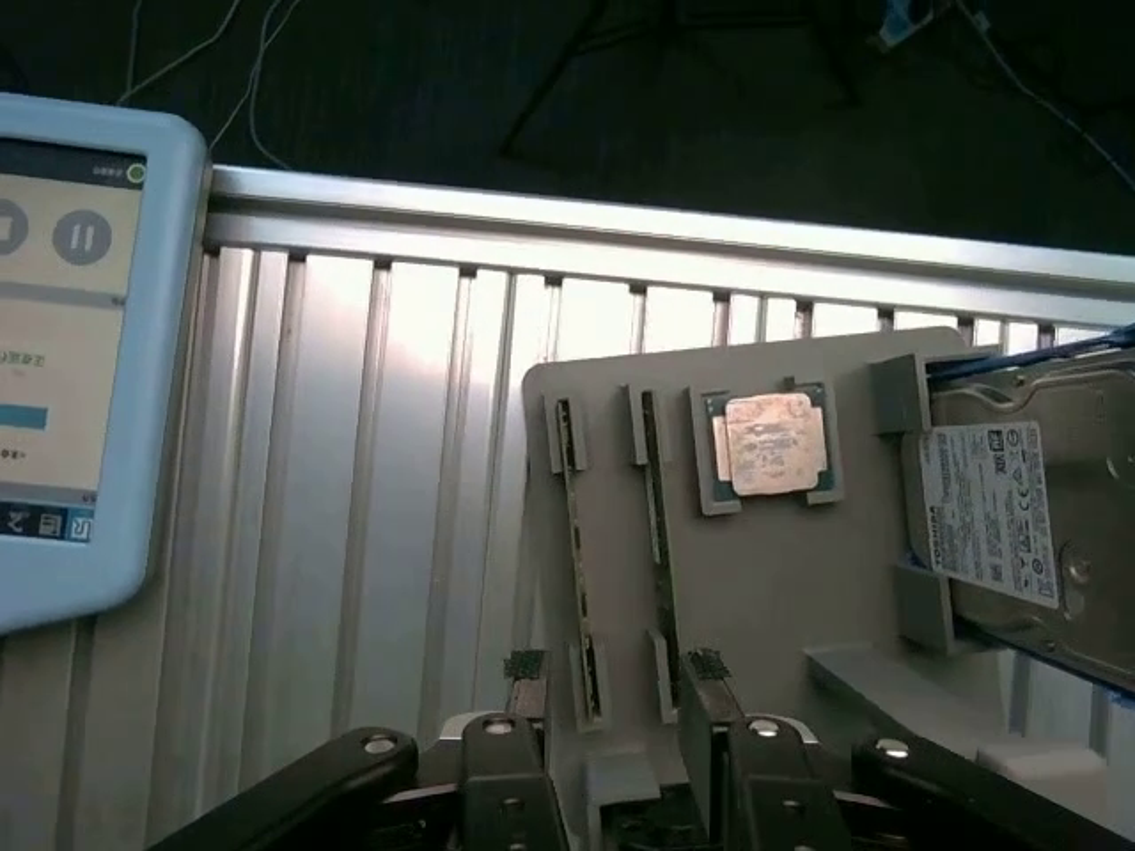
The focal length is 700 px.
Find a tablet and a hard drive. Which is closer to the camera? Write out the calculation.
Tablet: at (70, 355), depth ~ 28.8 cm
Hard drive: at (1002, 513), depth ~ 24.8 cm
Depths: 24.8 < 28.8
Closer to the camera: hard drive
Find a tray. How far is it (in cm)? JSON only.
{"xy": [779, 585], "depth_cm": 31.8}
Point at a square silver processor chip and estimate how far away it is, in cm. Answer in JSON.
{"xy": [768, 445], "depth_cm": 30.7}
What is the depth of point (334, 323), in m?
0.325
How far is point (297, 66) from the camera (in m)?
1.173
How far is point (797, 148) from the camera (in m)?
1.179
